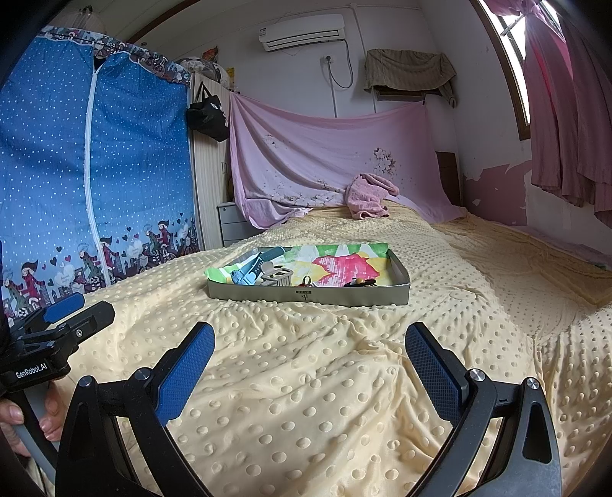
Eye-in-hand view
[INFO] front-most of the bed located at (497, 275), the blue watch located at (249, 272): The blue watch.
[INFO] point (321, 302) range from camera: 35.9cm.
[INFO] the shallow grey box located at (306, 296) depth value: 35.9cm.
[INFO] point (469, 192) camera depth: 149.3cm.
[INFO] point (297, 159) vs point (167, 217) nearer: Point (167, 217).
